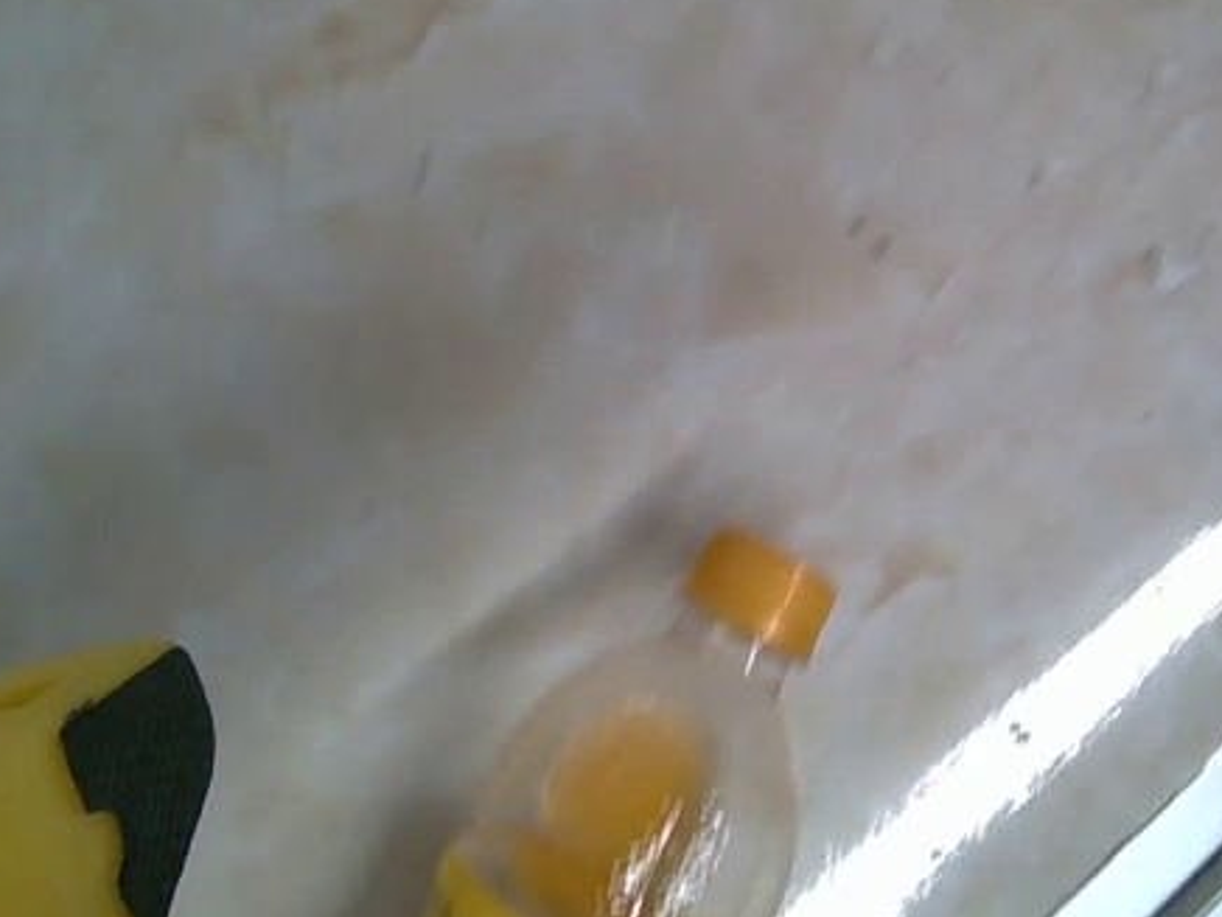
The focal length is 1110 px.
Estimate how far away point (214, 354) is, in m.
0.26
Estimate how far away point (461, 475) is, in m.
0.26
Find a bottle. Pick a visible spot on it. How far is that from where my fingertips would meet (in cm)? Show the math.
Where the fingertips would meet: pixel (752, 706), depth ≈ 9.4 cm
Bottle: pixel (629, 842), depth ≈ 21.5 cm
Ahead = object depth - fingertip depth = 21.5 - 9.4 = 12.1 cm
Right of the fingertips ≈ -2.3 cm
Down from the fingertips ≈ 7.1 cm
Straight-line distance = sqrt(ahead^2 + right^2 + down^2) = sqrt(12.1^2 + (-2.3)^2 + 7.1^2) = 14.2 cm
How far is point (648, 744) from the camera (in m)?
0.24
